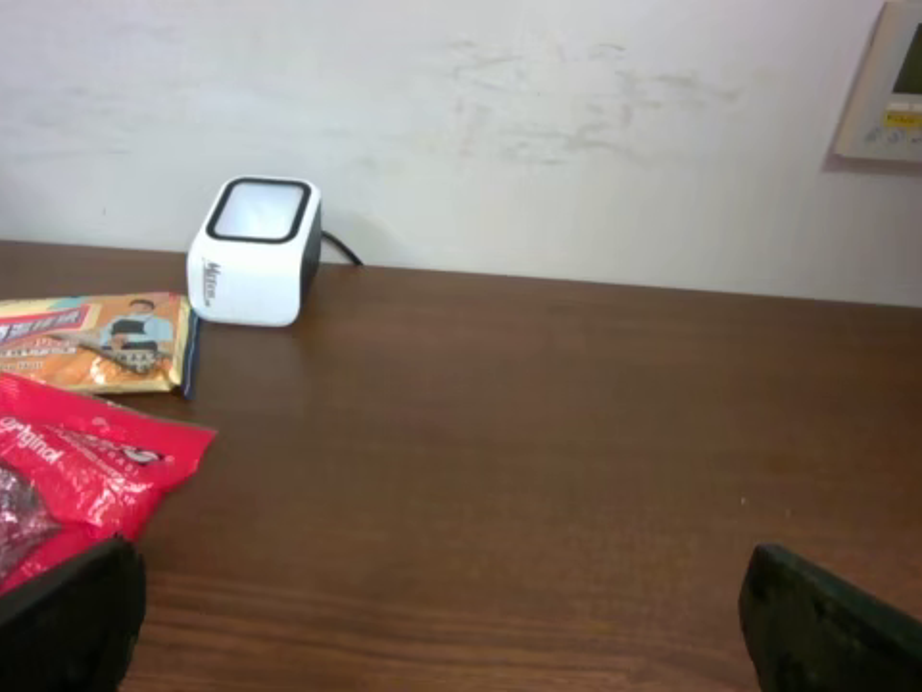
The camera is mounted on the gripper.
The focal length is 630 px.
<question>What's the sideways correction so the jaws line up with the red snack bag at (58,471) (centimetres)?</question>
<answer>left 17.5</answer>
